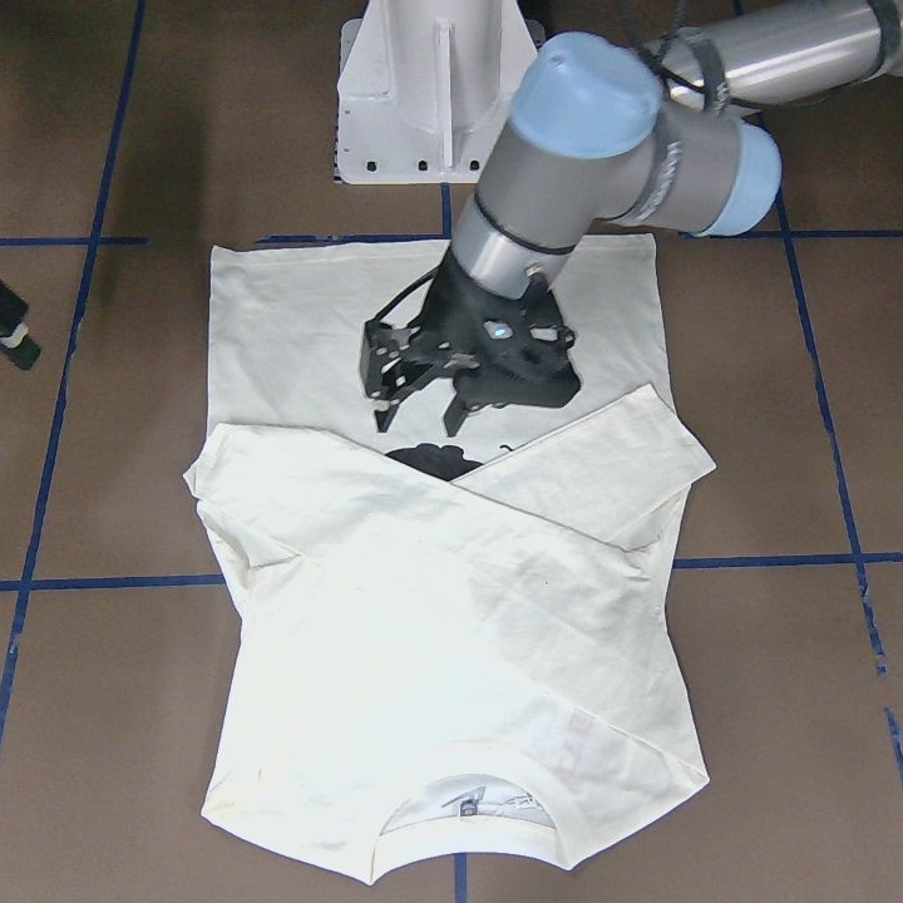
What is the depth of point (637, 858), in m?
0.733
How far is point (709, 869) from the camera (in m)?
0.731
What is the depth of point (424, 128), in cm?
104.3
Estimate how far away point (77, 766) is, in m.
0.749
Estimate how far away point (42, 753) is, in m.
0.751
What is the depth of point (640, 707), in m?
0.777
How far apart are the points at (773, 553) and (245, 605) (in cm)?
50.8
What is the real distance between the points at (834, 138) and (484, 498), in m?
0.661
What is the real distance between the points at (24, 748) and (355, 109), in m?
0.780
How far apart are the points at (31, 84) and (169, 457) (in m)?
0.557
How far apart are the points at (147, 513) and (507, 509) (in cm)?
35.2
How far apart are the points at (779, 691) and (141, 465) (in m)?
0.655
